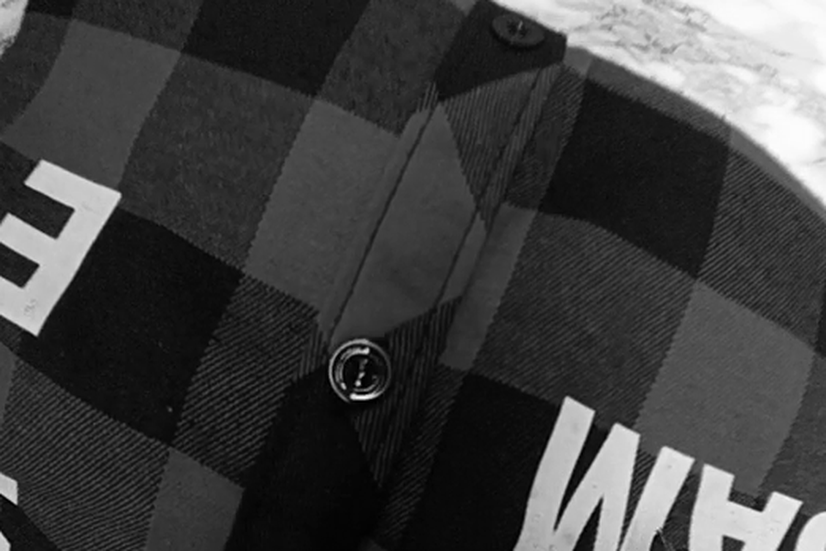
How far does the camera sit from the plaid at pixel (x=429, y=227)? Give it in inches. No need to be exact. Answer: Estimated at 4 in.
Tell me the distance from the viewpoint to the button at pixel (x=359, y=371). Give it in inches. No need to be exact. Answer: Around 4 in.
